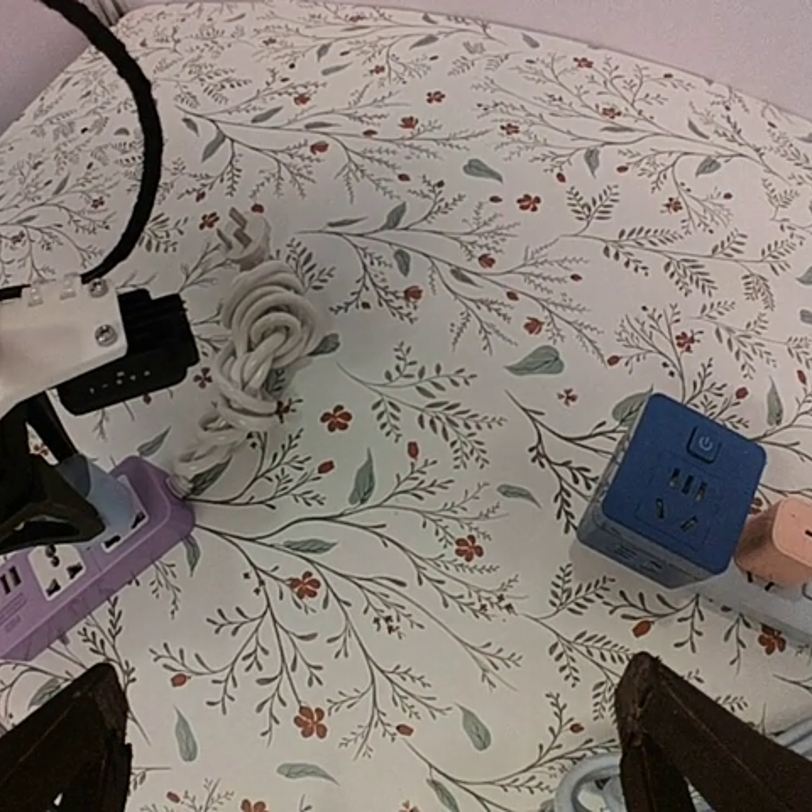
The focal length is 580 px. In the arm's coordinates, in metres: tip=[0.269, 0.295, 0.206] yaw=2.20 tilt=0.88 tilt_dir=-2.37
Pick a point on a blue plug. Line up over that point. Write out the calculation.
Blue plug: pixel (669, 508)
Spot straight below the gripper: (435, 668)
Error right in the picture ~ 0.100 m
Error up in the picture ~ 0.054 m
Picture right, in the arm's axes = (cos(yaw), sin(yaw)) = (cos(2.20), sin(2.20)) = (-0.589, 0.808)
Picture up, in the arm's axes = (-sin(yaw), cos(yaw)) = (-0.808, -0.589)
Move = error right * picture right + error up * picture up = 0.100 * (-0.589, 0.808) + 0.054 * (-0.808, -0.589) = (-0.103, 0.049) m
Target = tip + move = (0.269, 0.295) + (-0.103, 0.049) = (0.166, 0.344) m
Distance to move = sqrt((-0.103)**2 + 0.049**2) = 0.114 m
Lined up before moving (within 0.02 m)? 0.114 >= 0.02, so no
